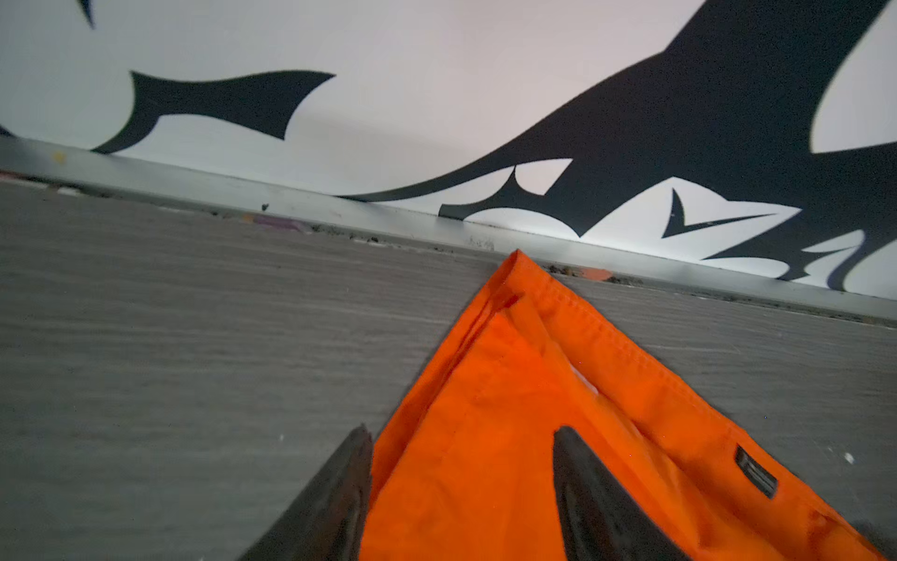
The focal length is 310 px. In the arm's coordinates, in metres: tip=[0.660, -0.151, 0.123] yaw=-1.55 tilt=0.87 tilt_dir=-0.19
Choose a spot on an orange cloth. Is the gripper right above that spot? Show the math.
Orange cloth: at (462, 492)
Where the gripper would land: (417, 428)
Offset right in the picture ≈ 0.026 m
Offset up in the picture ≈ -0.030 m
Picture right, in the arm's axes = (cos(yaw), sin(yaw)) = (cos(-1.55), sin(-1.55)) = (0.021, -1.000)
Picture up, in the arm's axes = (-sin(yaw), cos(yaw)) = (1.000, 0.021)
Move = offset right · picture right + offset up · picture up = 0.026 · (0.021, -1.000) + (-0.030) · (1.000, 0.021) = (-0.029, -0.027) m
New position = tip + move = (0.660, -0.151) + (-0.029, -0.027) = (0.631, -0.178) m
Length of the move = √((-0.029)² + (-0.027)²) = 0.040 m
Lined up (within 0.02 m)? 0.040 ≥ 0.02, so no
